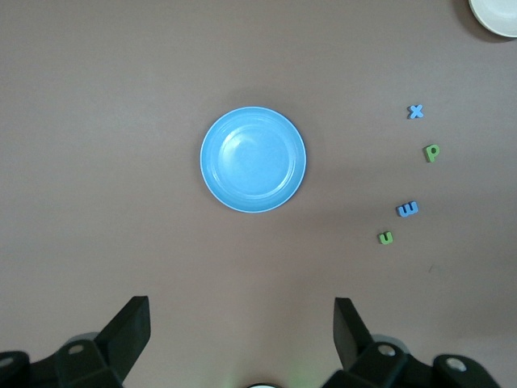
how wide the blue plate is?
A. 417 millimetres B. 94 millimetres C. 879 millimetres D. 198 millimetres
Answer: D
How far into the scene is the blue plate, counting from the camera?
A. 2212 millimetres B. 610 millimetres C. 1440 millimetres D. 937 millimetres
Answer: B
